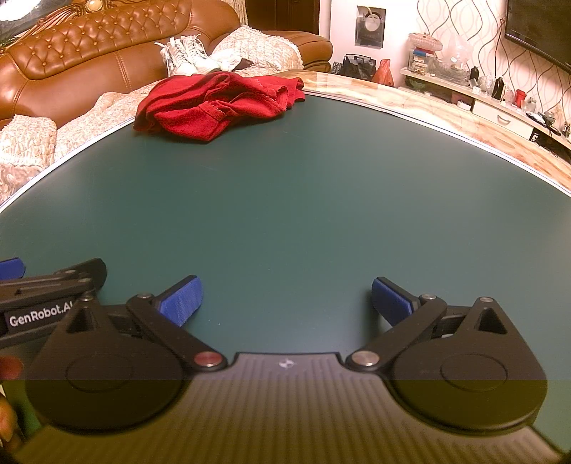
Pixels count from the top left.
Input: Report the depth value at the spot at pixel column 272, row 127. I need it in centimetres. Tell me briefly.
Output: Depth: 30.2 centimeters.
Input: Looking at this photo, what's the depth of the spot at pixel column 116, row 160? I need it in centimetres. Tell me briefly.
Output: 25.6 centimeters, roughly.
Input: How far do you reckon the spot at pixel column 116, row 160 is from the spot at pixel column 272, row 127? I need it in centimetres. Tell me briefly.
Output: About 19.1 centimeters, straight-line.
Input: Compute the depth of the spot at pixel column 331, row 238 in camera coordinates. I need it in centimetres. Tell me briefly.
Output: That's 17.2 centimeters.
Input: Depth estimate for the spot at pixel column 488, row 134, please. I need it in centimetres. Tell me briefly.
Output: Looks like 40.7 centimeters.
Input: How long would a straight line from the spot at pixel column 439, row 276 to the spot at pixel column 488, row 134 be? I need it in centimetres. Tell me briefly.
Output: Looks like 45.7 centimeters.
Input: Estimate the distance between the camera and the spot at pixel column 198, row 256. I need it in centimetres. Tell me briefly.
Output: 15.9 centimeters.
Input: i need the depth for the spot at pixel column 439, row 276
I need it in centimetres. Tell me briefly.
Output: Maybe 14.7 centimeters.
